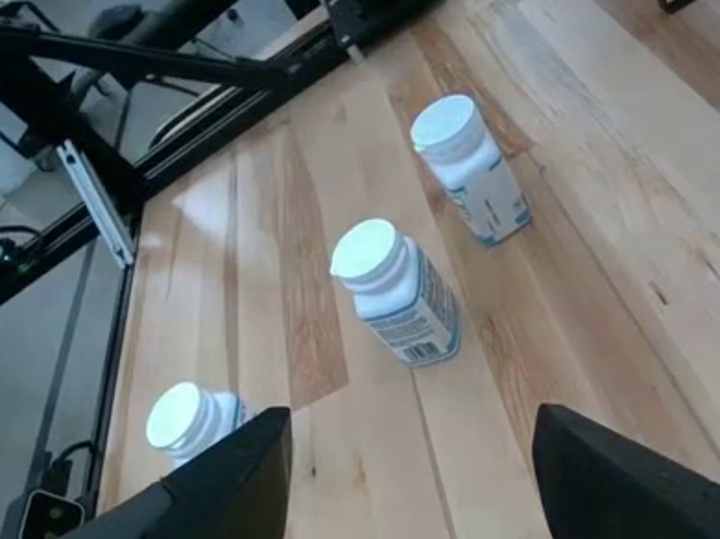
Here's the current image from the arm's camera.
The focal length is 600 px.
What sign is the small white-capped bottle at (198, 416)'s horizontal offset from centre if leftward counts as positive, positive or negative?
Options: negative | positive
positive
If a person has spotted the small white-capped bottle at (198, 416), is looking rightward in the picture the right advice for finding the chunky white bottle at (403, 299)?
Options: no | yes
yes
